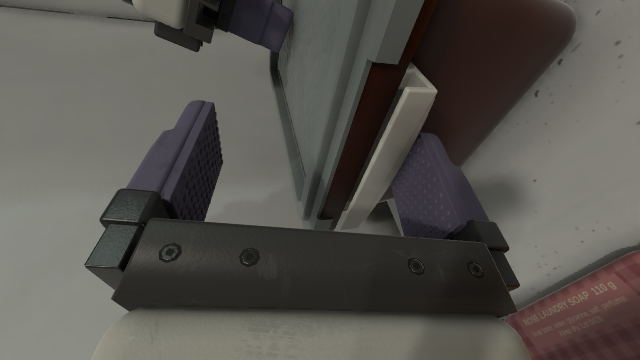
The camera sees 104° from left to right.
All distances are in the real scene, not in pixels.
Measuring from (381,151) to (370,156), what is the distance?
1.22 inches

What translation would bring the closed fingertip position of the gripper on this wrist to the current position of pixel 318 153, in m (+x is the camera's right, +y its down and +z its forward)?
(0.001, 0.001, 0.022)

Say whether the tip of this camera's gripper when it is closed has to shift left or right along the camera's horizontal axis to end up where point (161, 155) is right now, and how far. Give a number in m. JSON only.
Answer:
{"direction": "left", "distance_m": 0.050}

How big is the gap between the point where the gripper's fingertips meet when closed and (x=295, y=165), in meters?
0.119

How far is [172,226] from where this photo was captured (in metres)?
0.062

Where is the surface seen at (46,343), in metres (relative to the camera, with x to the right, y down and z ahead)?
(-0.247, 0.148, 0.229)

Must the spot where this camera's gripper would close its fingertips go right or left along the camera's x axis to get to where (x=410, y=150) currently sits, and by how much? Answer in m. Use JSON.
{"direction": "right", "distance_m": 0.048}

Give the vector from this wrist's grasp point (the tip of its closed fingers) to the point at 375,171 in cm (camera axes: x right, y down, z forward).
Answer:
(3.1, 1.2, 0.1)

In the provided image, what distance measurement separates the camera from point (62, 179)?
1.064ft

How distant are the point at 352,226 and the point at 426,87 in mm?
104

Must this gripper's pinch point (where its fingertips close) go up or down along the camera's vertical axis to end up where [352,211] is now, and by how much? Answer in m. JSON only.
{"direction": "down", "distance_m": 0.036}

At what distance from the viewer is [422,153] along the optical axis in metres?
0.118

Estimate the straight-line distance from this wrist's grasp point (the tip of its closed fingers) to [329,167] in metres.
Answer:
0.024

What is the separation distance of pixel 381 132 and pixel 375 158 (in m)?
0.022

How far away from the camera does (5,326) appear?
9.09 inches

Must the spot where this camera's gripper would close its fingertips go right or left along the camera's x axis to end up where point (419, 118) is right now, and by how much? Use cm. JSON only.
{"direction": "right", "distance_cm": 4.5}

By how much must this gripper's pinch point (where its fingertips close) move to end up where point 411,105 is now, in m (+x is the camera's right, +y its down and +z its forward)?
(0.039, -0.013, -0.028)

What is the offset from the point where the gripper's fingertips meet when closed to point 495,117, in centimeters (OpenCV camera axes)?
(12.7, -2.8, 5.0)

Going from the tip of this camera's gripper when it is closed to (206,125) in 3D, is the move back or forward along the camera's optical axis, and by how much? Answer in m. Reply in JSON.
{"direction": "back", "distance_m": 0.029}

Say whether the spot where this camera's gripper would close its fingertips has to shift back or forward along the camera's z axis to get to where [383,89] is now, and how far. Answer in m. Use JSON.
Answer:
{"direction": "back", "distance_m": 0.018}
